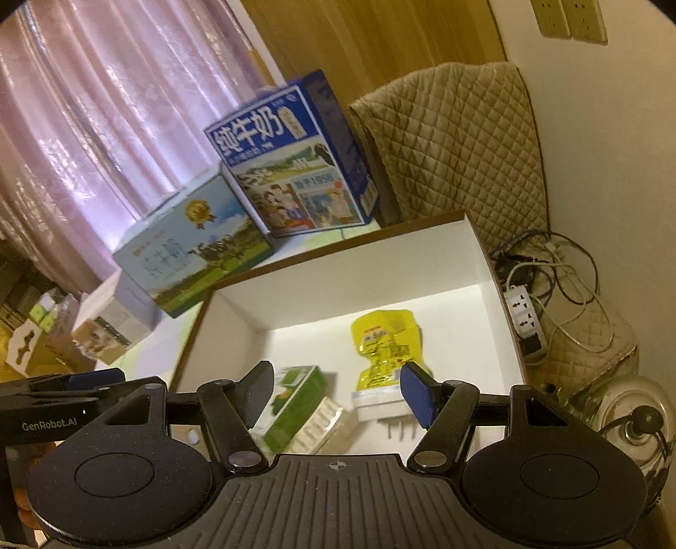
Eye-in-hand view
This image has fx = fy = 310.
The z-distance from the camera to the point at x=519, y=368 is 7.5 inches.
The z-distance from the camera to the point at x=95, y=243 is 54.4 inches.
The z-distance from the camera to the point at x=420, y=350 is 13.9 inches.
